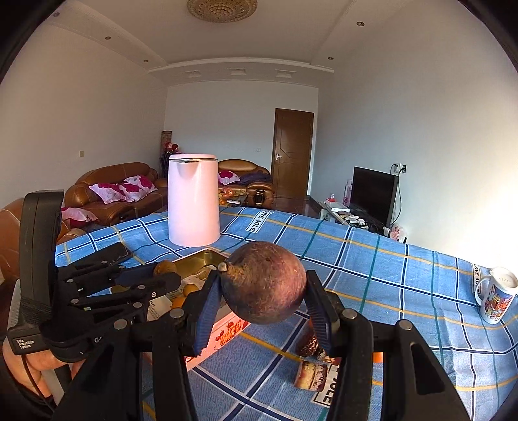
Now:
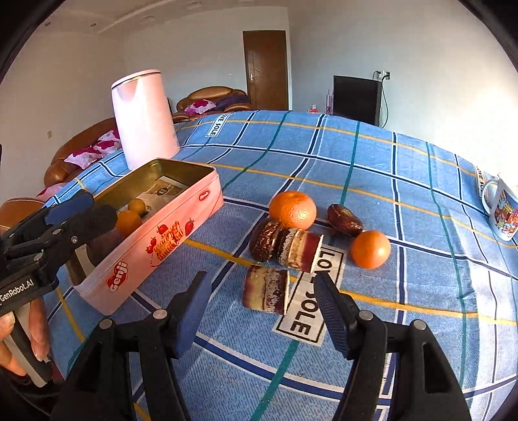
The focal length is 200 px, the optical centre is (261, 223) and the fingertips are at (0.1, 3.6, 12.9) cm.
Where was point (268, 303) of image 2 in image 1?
[314, 385]
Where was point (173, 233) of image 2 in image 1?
[235, 327]
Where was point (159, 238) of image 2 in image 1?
[226, 331]
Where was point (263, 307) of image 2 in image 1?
[309, 387]
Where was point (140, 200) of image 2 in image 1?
[194, 285]
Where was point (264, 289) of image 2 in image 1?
[313, 376]
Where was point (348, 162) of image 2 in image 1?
[367, 275]
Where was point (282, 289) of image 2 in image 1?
[325, 376]
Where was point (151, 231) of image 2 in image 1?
[223, 325]
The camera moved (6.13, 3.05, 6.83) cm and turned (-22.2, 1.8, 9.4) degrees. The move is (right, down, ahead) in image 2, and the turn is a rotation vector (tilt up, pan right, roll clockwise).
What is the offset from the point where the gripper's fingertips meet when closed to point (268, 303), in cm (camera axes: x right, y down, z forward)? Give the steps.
Same point in image 1: (314, 385)
Lens distortion: too large to triangulate
Depth by eye ≈ 12.1 cm
Right of the camera ≈ 0.4 cm
Down from the camera ≈ 5.2 cm
From the fingertips = (right, down, depth) − fingertips = (0.4, 5.2, 12.1) − (0.1, 3.6, 12.9) = (0.3, 1.6, -0.8) cm
Between the fingers? maybe
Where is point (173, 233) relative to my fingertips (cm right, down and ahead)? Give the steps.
Same point in image 1: (235, 327)
Lens distortion: too large to triangulate
Depth by eye ≈ 18.3 cm
Right of the camera ≈ -8.7 cm
Down from the camera ≈ 1.0 cm
From the fingertips = (right, down, depth) − fingertips = (-8.7, 1.0, 18.3) − (0.1, 3.6, 12.9) = (-8.8, -2.6, 5.4) cm
Between the fingers? no
